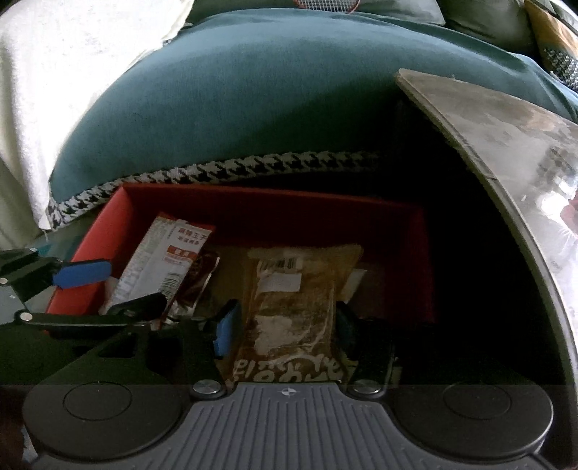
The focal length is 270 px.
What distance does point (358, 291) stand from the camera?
0.724ft

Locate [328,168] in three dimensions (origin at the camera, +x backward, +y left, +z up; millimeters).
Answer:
(-248, -37, 72)

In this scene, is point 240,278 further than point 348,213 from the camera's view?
Yes

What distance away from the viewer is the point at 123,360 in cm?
6.0

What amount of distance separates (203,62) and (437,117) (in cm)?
19.9

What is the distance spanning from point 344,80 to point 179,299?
23.1 cm

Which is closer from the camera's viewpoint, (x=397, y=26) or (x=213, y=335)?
(x=213, y=335)

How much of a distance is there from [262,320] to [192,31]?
1.784ft

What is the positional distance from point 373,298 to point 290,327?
11.0 centimetres

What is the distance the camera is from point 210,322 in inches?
3.91

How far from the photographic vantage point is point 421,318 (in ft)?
0.479

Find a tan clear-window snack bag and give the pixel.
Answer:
(300, 307)

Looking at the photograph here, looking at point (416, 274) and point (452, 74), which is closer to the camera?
point (416, 274)

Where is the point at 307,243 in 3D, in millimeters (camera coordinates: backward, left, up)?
(-235, -17, 1)

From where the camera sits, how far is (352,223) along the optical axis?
210 millimetres

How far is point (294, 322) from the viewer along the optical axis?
132mm

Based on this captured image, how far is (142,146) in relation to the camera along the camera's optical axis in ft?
0.685

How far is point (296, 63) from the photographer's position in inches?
7.55
